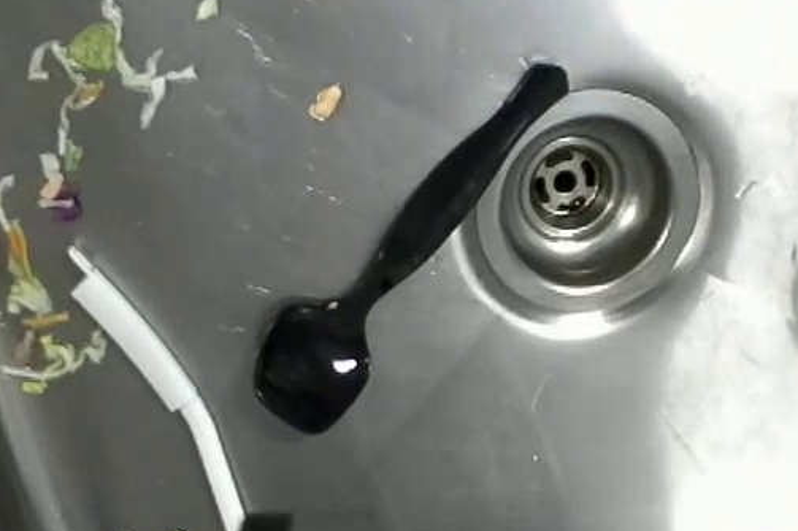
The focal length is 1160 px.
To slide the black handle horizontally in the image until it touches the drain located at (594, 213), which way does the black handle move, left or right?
right
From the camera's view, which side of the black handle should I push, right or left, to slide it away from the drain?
right
